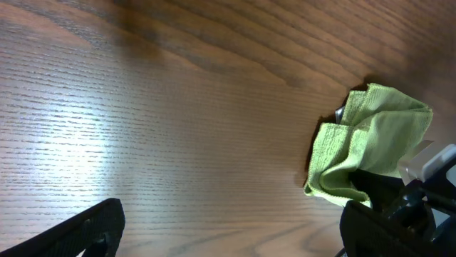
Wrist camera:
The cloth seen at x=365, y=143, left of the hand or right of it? right
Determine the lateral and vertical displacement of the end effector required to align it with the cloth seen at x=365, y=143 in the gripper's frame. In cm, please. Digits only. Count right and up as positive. 15.1, -5.6
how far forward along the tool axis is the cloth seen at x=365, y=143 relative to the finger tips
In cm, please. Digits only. 15.3
